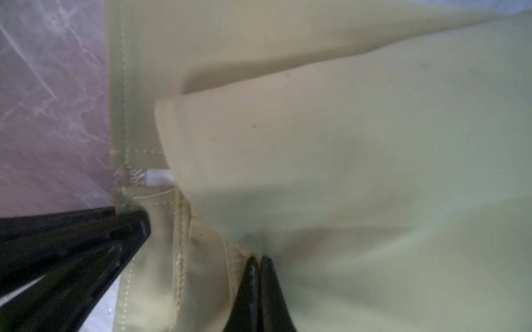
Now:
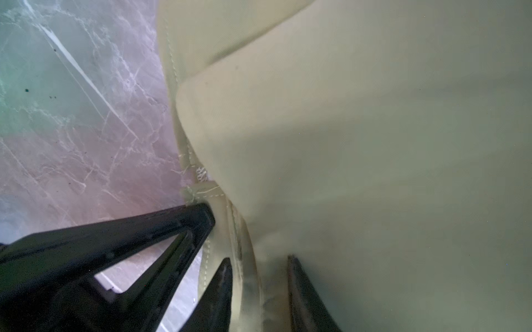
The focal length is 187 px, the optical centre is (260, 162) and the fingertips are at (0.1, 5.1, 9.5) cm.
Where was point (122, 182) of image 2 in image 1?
[13, 153]
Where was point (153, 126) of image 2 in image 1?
[87, 91]
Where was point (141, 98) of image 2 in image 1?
[74, 47]
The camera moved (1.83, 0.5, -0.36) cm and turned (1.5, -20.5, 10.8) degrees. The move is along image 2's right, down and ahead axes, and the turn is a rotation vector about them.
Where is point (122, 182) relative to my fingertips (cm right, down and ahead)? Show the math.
Same point in image 1: (13, 153)
Lens distortion: small
With the camera's turn undone = (13, 153) rotated by (-1.5, 20.5, -10.8) degrees = (143, 188)
Shift in x = 143 - 122 = 21 px
Pixels from centre = 143 - 260 = -117 px
Depth = (focal length * move right - pixels from centre * move ahead) / shift = (187 * 1.83 - (-117) * (-0.36)) / 21 = (342.21 - 42.12) / 21 = 300.09 / 21 = 14.3 cm
Right of the camera = (x - centre x) * depth / focal length = (122 - 260) * 14.3 / 187 = -10.6 cm
Down from the camera = (y - centre y) * depth / focal length = (182 - 162) * 14.3 / 187 = 1.5 cm
From the fingertips = (right, down, depth) - fingertips = (-10.6, 1.5, 14.3) - (0.1, 5.1, 9.5) = (-10.7, -3.6, 4.8) cm
Would closing now pinch that exact spot? no
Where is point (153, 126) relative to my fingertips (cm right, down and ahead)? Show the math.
Same point in image 1: (87, 91)
Lens distortion: small
With the camera's turn undone = (87, 91) rotated by (-1.5, 20.5, -10.8) degrees = (177, 132)
Shift in x = 177 - 153 = 24 px
Pixels from centre = 177 - 260 = -83 px
Depth = (focal length * move right - pixels from centre * move ahead) / shift = (187 * 1.83 - (-83) * (-0.36)) / 24 = (342.21 - 29.88) / 24 = 312.33 / 24 = 13.0 cm
Right of the camera ≈ -7.5 cm
Down from the camera ≈ -2.3 cm
From the fingertips = (right, down, depth) - fingertips = (-7.5, -2.3, 13.0) - (0.1, 5.1, 9.5) = (-7.6, -7.4, 3.5) cm
Would closing now pinch that exact spot? no
